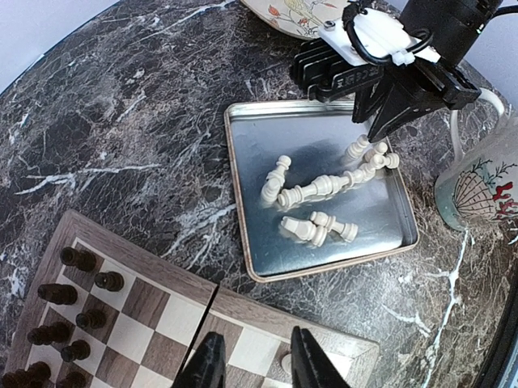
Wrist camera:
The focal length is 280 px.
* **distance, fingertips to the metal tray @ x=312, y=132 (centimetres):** 22.6
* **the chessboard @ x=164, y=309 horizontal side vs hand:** left
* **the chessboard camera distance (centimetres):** 18.4
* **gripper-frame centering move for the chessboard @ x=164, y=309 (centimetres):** left by 6.6, then down by 6.4
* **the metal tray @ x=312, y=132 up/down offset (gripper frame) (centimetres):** up by 3.3
